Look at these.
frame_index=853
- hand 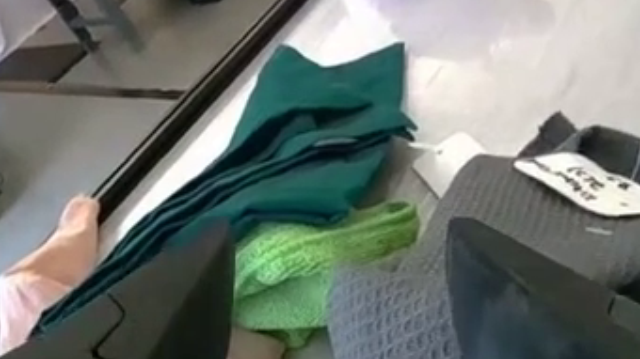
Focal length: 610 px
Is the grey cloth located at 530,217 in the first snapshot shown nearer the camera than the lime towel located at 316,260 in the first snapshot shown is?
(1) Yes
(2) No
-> 1
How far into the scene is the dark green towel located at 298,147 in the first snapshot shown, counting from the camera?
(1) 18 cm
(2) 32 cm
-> 2
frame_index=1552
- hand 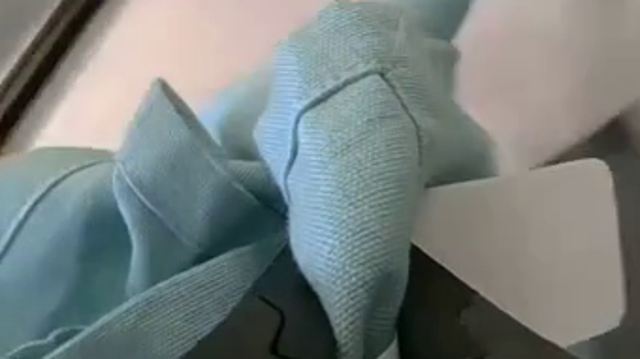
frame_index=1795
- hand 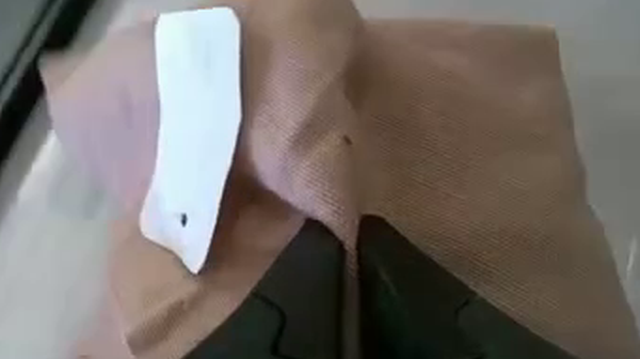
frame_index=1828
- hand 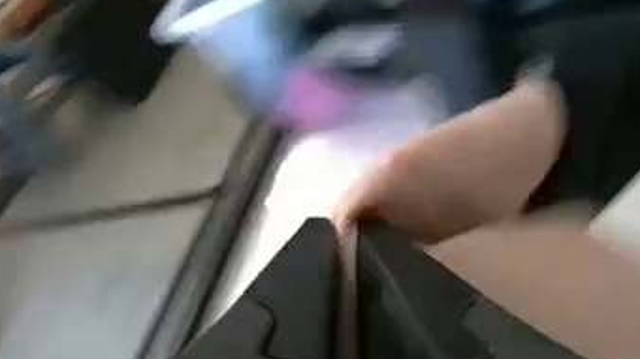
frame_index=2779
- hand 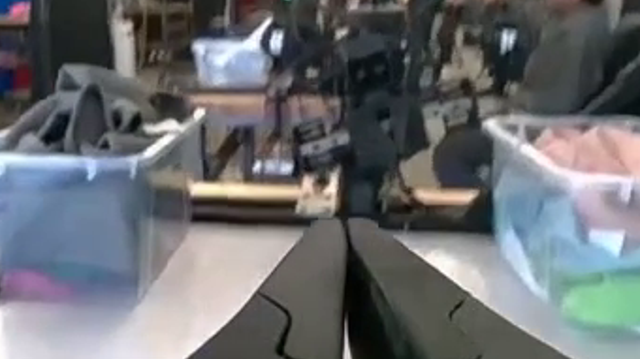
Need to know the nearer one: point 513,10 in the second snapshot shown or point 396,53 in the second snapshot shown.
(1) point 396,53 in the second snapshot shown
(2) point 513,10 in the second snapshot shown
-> 1
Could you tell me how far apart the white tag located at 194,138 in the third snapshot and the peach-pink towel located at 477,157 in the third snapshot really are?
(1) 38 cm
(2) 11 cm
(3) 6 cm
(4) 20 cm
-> 3
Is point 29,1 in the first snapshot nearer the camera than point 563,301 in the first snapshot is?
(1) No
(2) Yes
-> 1
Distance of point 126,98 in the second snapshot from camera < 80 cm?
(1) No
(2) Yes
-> 2
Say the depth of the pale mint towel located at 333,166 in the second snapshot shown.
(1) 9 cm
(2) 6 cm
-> 1
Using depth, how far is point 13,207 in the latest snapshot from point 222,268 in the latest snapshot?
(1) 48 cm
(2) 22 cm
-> 2
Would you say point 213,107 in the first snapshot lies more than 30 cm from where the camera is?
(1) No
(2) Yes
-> 2
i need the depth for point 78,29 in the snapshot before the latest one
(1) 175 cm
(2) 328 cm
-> 2
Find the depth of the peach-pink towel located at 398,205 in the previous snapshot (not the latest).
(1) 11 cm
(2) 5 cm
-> 1
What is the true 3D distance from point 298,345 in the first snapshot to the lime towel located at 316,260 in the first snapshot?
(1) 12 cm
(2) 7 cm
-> 2
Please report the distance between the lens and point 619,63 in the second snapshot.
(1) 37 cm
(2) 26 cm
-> 1
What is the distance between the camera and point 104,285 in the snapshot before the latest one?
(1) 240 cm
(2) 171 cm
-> 1
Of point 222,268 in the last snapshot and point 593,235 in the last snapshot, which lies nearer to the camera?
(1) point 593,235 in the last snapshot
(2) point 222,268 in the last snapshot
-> 1
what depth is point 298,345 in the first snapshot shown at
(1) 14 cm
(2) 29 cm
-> 2
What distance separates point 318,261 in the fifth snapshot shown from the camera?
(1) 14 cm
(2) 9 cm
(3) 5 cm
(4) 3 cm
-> 2
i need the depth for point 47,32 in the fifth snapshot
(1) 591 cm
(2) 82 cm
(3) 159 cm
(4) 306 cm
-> 4
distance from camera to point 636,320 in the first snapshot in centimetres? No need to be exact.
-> 7 cm
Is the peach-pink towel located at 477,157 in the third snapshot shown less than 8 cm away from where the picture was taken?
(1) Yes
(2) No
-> 2
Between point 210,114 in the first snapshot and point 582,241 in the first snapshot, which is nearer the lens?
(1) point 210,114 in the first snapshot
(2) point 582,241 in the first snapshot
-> 2
